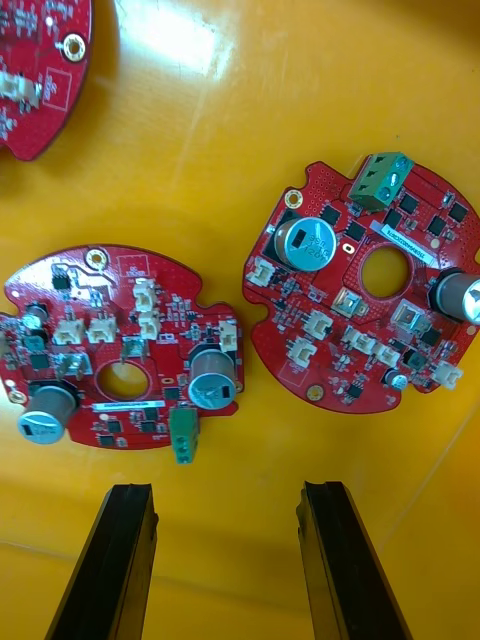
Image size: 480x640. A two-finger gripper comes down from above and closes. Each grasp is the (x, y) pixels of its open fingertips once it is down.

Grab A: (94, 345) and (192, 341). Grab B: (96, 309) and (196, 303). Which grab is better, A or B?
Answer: B

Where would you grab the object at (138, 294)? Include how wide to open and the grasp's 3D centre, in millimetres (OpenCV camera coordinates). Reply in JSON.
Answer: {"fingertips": [[103, 310], [190, 304]], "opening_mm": 28, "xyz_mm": [-27, -1, 129]}

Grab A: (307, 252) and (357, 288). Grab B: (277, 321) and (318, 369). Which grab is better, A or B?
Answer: B

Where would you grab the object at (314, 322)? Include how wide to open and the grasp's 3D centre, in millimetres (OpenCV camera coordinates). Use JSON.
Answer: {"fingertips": [[285, 383], [335, 289]], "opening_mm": 37, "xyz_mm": [28, 10, 137]}

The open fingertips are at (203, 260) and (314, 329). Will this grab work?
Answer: No

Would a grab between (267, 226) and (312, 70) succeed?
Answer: No

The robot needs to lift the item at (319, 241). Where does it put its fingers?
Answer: [[239, 223], [335, 285]]

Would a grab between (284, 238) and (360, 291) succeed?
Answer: No

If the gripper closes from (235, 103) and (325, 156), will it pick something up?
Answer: No

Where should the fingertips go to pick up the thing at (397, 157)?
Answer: [[334, 155], [412, 209]]

